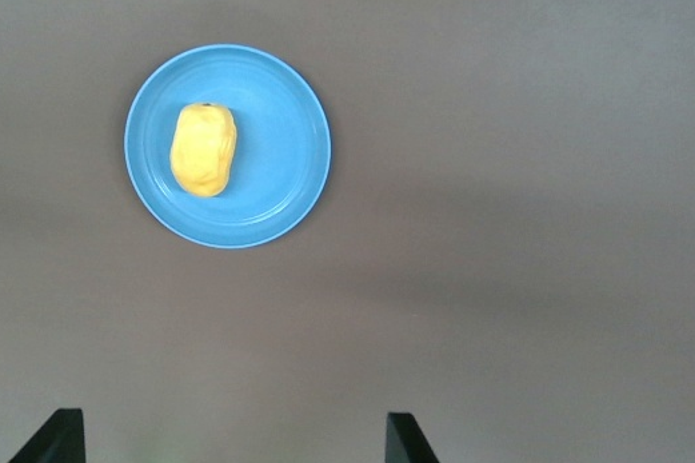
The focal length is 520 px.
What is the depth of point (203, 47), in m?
0.458
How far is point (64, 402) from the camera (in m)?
0.629
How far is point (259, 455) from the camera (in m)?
0.654
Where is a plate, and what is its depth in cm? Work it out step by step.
Location: (280, 163)
Endpoints: (126, 146), (330, 146)
Span in pixels = 330 − 126 = 204 px
True span ≈ 19.6 cm
Depth = focal length × true span / span in pixels = 520 × 19.6 / 204 = 50.0 cm
